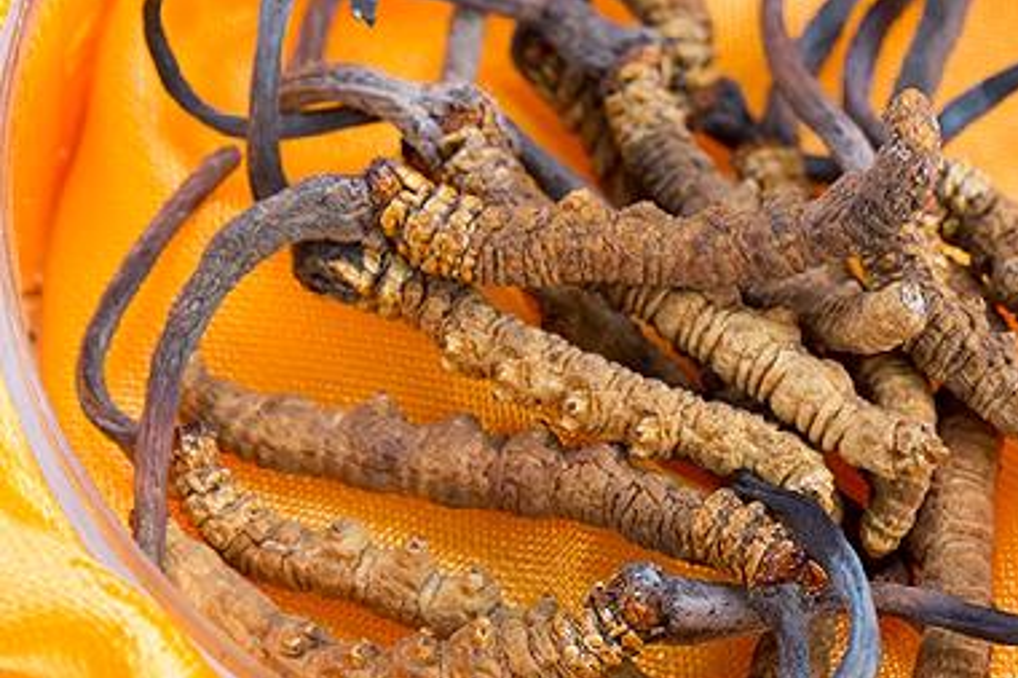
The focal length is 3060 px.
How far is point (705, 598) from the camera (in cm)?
17.5
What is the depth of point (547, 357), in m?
0.18
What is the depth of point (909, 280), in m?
0.18
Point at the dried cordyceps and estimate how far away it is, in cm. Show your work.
Position in the image: (416, 472)
Edge pixels: (79, 360), (813, 580)
Size in pixels = sqrt((813 - 79)^2 + (580 - 360)^2) = 766 px
Real size ≈ 4.6 cm
Depth = focal length * real size / size in pixels = 3060 * 4.6 / 766 = 18.4 cm
